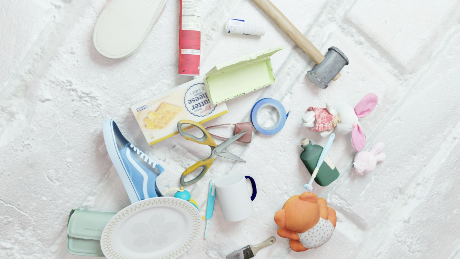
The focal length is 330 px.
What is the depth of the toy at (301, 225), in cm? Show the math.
Edge pixels: (290, 248), (333, 208)
Actual span parallel to the image plane ~ 15.6 cm
Span in the image = sqrt((333 - 290)**2 + (248 - 208)**2) = 59 px
Distance = focal length * actual span / span in the image = 330 * 15.6 / 59 = 87.3 cm
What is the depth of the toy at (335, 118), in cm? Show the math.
Edge pixels: (306, 110), (372, 110)
Actual span parallel to the image plane ~ 17.0 cm
Span in the image = 372 - 306 = 66 px
Distance = focal length * actual span / span in the image = 330 * 17.0 / 66 = 85.0 cm
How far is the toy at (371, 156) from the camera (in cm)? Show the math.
Edge pixels: (353, 163), (384, 147)
Actual span parallel to the image plane ~ 9.6 cm
Span in the image = sqrt((384 - 353)**2 + (163 - 147)**2) = 35 px
Distance = focal length * actual span / span in the image = 330 * 9.6 / 35 = 90.5 cm
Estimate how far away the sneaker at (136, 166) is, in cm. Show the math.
Edge pixels: (112, 119), (149, 198)
Actual span parallel to the image plane ~ 20.6 cm
Span in the image = sqrt((149 - 112)**2 + (198 - 119)**2) = 87 px
Distance = focal length * actual span / span in the image = 330 * 20.6 / 87 = 78.1 cm
